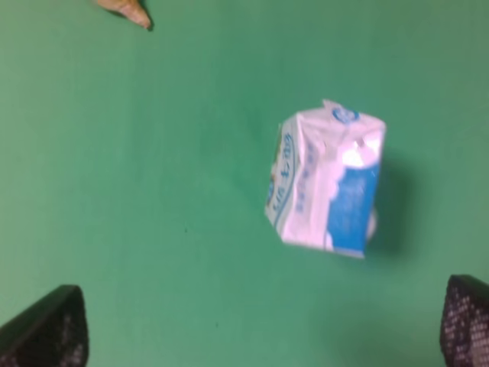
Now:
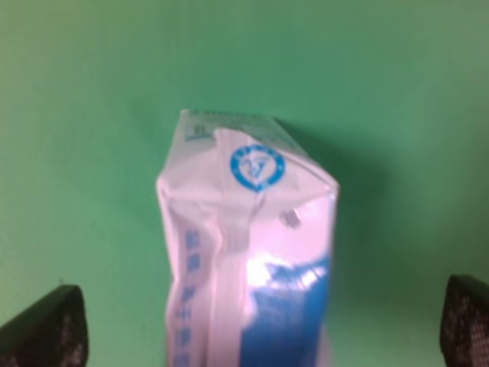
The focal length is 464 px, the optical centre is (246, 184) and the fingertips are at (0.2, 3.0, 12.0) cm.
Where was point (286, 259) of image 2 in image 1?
[356, 164]
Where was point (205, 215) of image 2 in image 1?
[317, 138]
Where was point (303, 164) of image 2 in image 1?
[367, 116]
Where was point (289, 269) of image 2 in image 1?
[357, 170]
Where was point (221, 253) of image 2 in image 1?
[323, 158]
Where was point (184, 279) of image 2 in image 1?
[305, 166]
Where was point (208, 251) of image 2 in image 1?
[317, 156]
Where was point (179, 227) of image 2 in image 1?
[305, 140]
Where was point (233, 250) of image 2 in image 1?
[328, 159]
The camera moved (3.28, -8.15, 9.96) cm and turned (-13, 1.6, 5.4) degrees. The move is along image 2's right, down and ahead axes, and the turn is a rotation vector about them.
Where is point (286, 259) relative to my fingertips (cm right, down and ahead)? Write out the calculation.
Same point in image 1: (356, 164)
Lens distortion: small
Without the rotation = (356, 164) rotated by (13, -1.6, -5.4) degrees = (339, 46)
Shift in y = 46 - 259 = -213 px
Pixels from centre = 46 - 184 = -138 px
Depth = (focal length × move down - pixels from centre × move ahead) / shift = (464 × (-8.15) - (-138) × 9.96) / (-213) = (-3781.6 - (-1374.48)) / (-213) = -2407.12 / (-213) = 11.3 cm
Right of the camera = (x - centre x) × depth / focal length = (286 - 246) × 11.3 / 464 = 1.0 cm
Down from the camera = (y - centre y) × depth / focal length = (259 - 184) × 11.3 / 464 = 1.8 cm
From the fingertips = (right, down, depth) - fingertips = (1.0, 1.8, 11.3) - (0.2, 3.0, 12.0) = (0.8, -1.2, -0.7) cm
Between the fingers? maybe
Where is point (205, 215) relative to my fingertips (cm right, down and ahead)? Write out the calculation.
Same point in image 1: (317, 138)
Lens distortion: small
Without the rotation = (317, 138) rotated by (13, -1.6, -5.4) degrees = (297, 21)
Shift in y = 21 - 215 = -194 px
Pixels from centre = 21 - 184 = -163 px
Depth = (focal length × move down - pixels from centre × move ahead) / shift = (464 × (-8.15) - (-163) × 9.96) / (-194) = (-3781.6 - (-1623.48)) / (-194) = -2158.12 / (-194) = 11.1 cm
Right of the camera = (x - centre x) × depth / focal length = (205 - 246) × 11.1 / 464 = -1.0 cm
Down from the camera = (y - centre y) × depth / focal length = (215 - 184) × 11.1 / 464 = 0.7 cm
From the fingertips = (right, down, depth) - fingertips = (-1.0, 0.7, 11.1) - (0.2, 3.0, 12.0) = (-1.2, -2.3, -0.9) cm
Between the fingers? no
